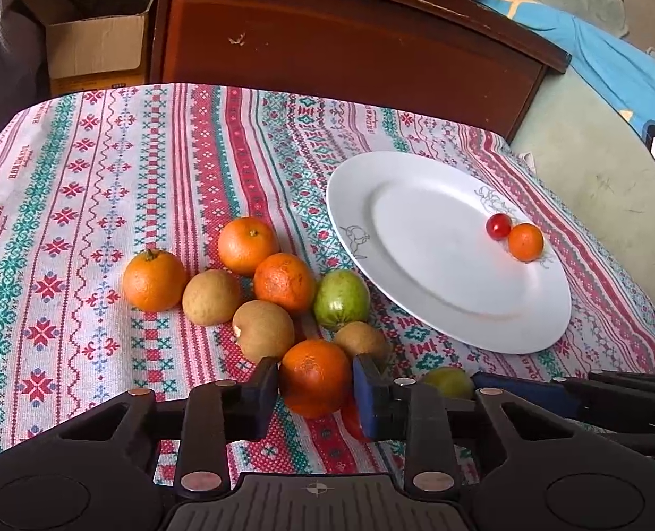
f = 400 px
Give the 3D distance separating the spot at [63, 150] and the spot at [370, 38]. 291 millimetres.
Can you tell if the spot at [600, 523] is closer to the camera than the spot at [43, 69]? Yes.
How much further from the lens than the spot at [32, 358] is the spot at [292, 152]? 176 millimetres.
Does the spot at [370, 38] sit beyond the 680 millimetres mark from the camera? No.
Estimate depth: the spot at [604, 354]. 253 millimetres.
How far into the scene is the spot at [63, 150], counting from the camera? 244 millimetres.
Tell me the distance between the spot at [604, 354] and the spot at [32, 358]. 373 millimetres.
